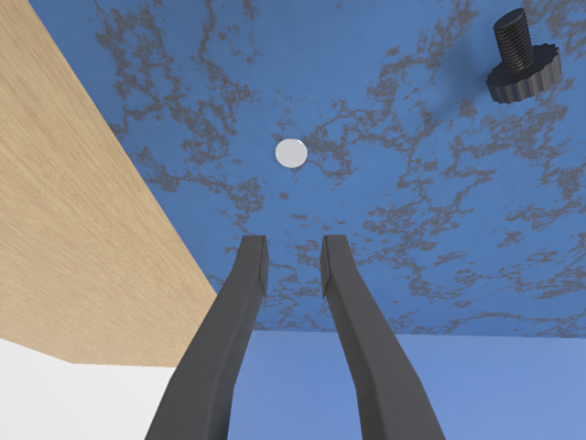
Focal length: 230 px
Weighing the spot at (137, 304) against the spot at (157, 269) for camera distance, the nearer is the spot at (157, 269).
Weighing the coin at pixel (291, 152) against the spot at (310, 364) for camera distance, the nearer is the coin at pixel (291, 152).
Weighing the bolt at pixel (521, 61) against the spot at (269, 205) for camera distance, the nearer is the bolt at pixel (521, 61).
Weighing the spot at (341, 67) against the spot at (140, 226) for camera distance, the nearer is the spot at (341, 67).
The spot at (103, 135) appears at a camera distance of ninety-nine centimetres.
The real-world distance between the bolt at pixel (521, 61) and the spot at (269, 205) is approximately nineteen centimetres.
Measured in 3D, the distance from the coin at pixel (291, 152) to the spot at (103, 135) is one hundred eighteen centimetres.
